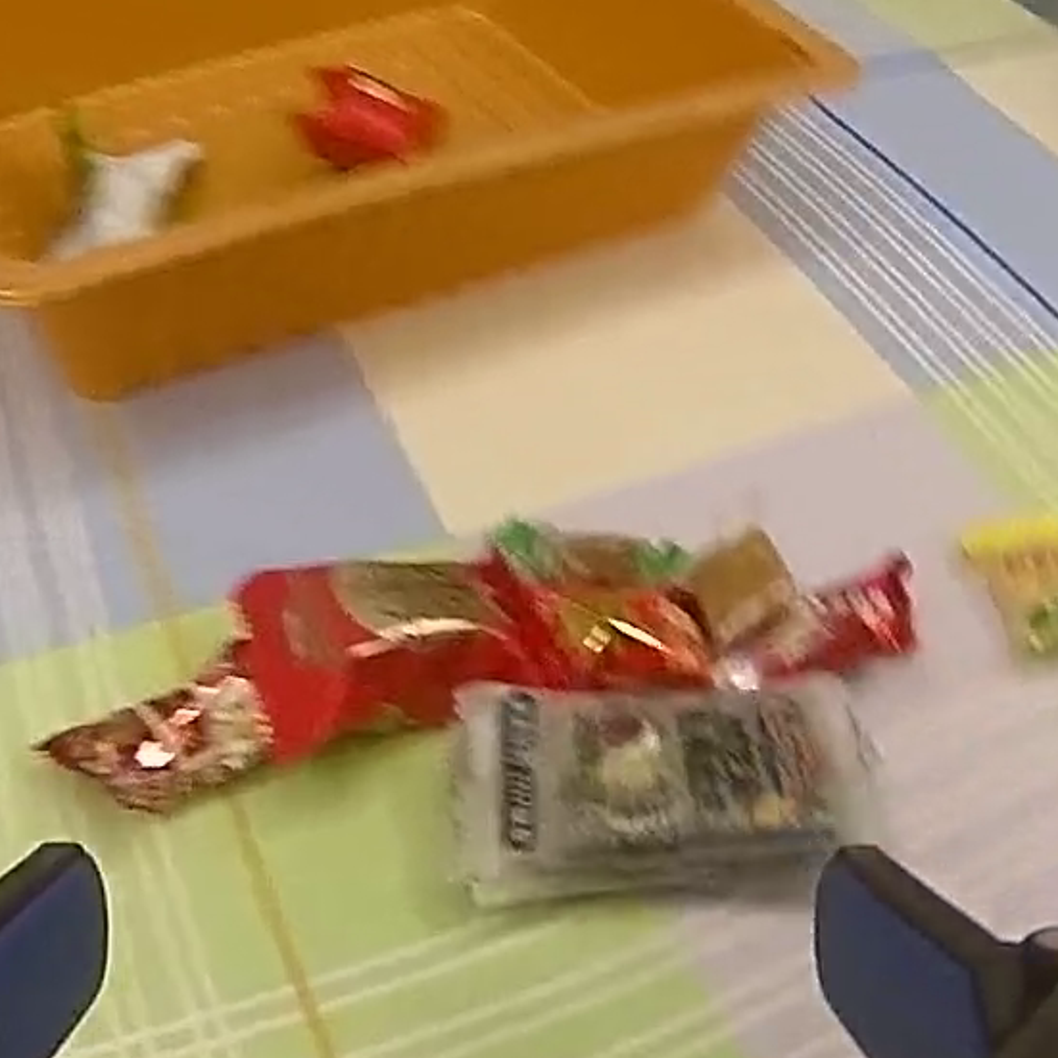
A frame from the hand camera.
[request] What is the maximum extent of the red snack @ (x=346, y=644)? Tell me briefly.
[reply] 5.6 cm end to end.
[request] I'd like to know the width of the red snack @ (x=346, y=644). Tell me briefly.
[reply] About 3.5 cm.
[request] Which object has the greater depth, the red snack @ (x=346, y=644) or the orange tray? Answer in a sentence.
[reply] That's the orange tray.
